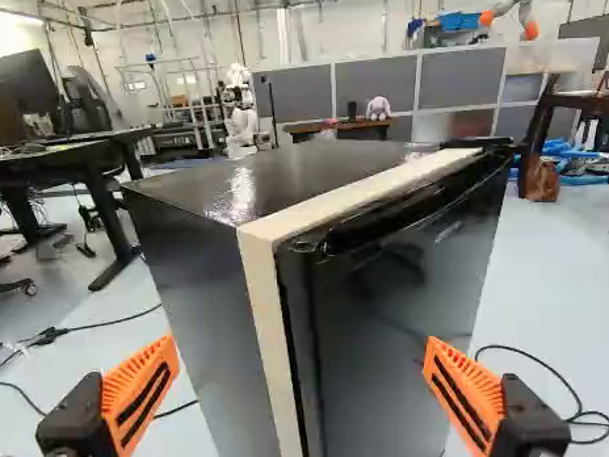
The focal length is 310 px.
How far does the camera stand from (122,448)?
11.3 cm

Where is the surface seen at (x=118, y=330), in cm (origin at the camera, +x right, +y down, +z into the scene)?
(-88.1, 48.4, 141.6)

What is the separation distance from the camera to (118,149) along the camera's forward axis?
6.198ft

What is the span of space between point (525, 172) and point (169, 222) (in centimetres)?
310.2

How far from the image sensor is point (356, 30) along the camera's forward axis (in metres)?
7.155

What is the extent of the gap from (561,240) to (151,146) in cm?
596.5

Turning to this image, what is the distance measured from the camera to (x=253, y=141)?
321.6 centimetres

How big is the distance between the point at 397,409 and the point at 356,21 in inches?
319.80

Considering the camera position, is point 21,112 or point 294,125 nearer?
point 21,112

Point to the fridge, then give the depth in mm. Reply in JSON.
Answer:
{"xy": [393, 343], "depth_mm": 356}

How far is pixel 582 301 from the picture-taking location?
1.390 meters

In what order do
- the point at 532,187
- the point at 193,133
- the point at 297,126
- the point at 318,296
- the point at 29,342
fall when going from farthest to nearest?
the point at 193,133 → the point at 297,126 → the point at 532,187 → the point at 29,342 → the point at 318,296

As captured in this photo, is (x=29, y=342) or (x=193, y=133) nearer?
(x=29, y=342)

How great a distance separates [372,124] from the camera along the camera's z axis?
3151mm

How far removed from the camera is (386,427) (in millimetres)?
410

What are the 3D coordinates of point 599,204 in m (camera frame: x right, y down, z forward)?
(2.313, -0.183, 2.494)

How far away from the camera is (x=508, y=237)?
2069 millimetres

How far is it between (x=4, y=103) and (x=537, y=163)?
347.1 cm
